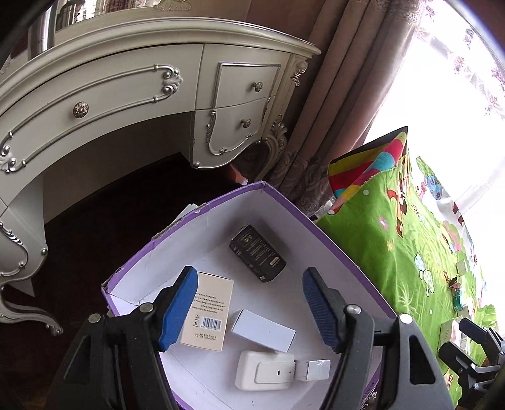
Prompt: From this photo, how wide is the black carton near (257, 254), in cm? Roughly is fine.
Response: Just about 5 centimetres.

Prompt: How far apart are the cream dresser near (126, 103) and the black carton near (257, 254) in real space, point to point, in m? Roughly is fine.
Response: Looks like 0.34 metres.

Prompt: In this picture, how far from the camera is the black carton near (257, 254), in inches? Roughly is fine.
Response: Roughly 11 inches.

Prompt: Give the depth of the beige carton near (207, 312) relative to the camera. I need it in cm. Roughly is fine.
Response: 21 centimetres from the camera.

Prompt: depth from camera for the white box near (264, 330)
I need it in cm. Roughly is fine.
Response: Roughly 22 centimetres from the viewpoint.

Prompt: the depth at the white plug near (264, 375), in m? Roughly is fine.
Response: I'd estimate 0.20 metres.

